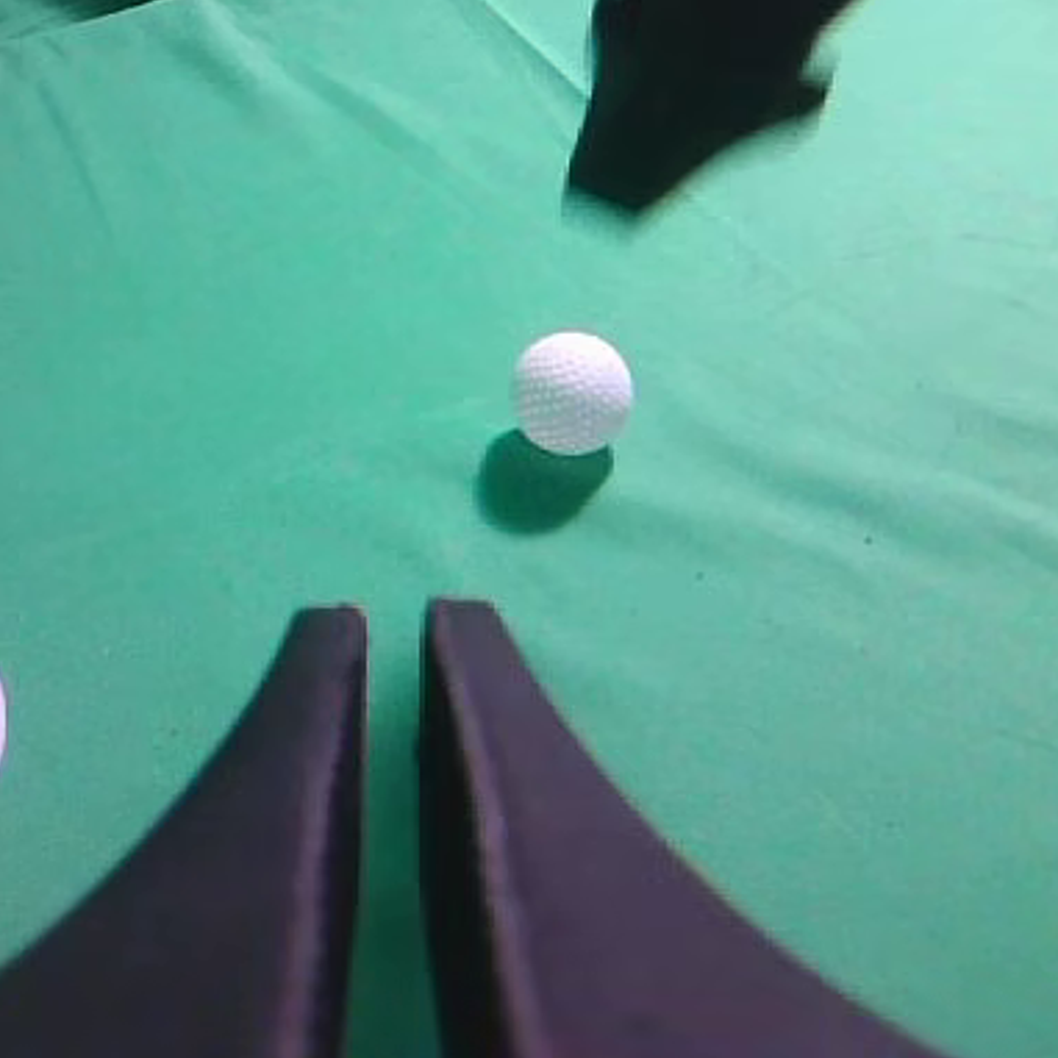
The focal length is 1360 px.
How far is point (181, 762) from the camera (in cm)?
38.0
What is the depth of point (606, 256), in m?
0.536
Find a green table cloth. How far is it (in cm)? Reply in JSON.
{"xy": [101, 337], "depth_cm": 52.7}
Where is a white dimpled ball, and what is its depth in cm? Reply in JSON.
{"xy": [576, 387], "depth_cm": 43.0}
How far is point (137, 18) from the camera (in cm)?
72.6
